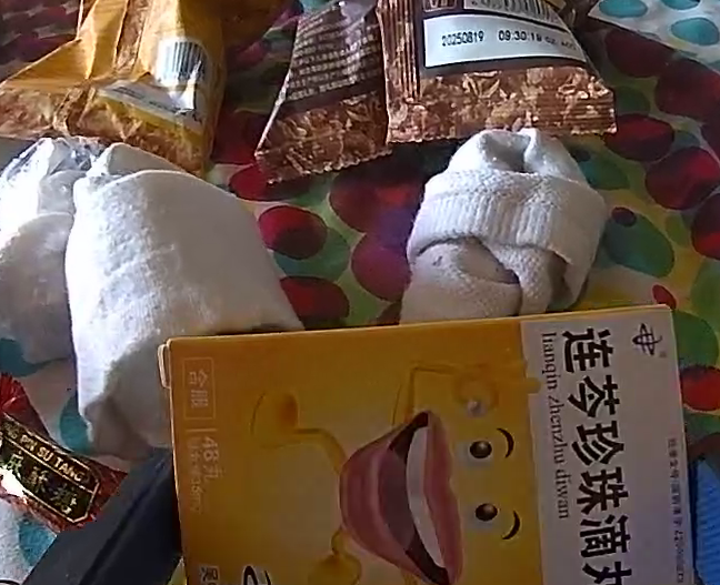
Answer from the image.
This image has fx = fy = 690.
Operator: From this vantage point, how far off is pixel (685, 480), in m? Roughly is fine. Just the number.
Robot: 0.09
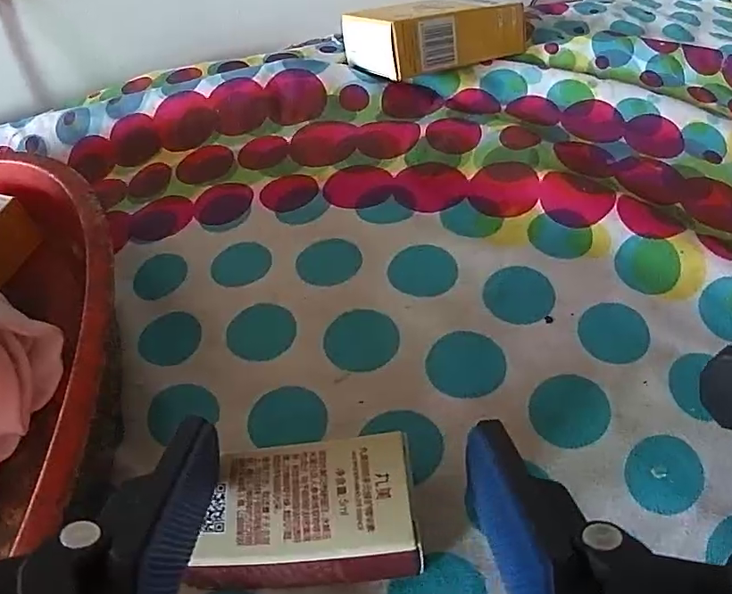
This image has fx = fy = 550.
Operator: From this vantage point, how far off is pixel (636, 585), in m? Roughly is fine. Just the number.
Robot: 0.06
